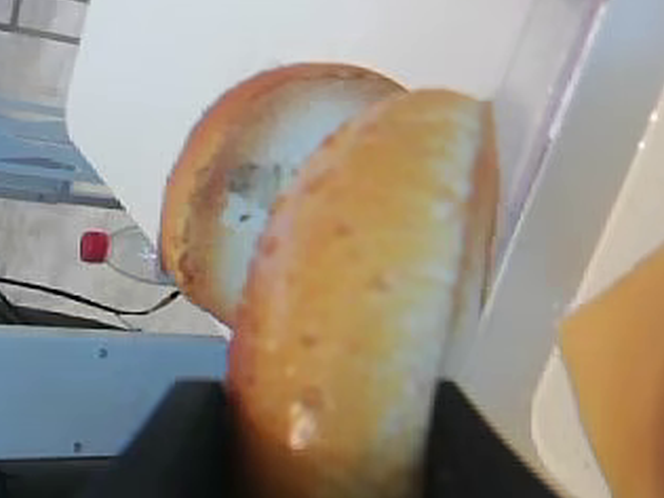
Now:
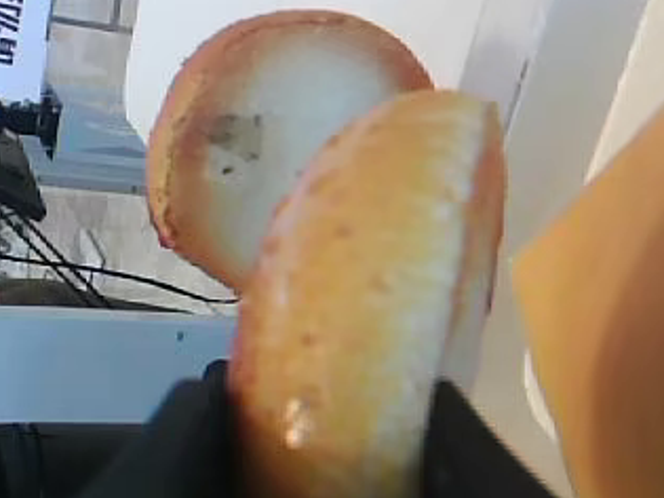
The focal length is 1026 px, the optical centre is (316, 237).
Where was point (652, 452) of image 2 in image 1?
out of view
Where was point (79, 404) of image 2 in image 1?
out of view
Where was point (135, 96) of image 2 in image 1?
[80, 116]
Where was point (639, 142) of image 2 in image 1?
out of view
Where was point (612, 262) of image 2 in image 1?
out of view
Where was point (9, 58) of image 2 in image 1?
out of view
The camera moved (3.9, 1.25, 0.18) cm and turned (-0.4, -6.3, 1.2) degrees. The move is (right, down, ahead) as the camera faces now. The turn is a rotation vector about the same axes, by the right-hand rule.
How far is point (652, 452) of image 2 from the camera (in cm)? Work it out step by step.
Match in image 1: out of view, so can't triangulate
Depth ≈ 18.4 cm
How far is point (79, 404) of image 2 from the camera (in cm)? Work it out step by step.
Match in image 1: out of view, so can't triangulate
Depth ≈ 92.6 cm
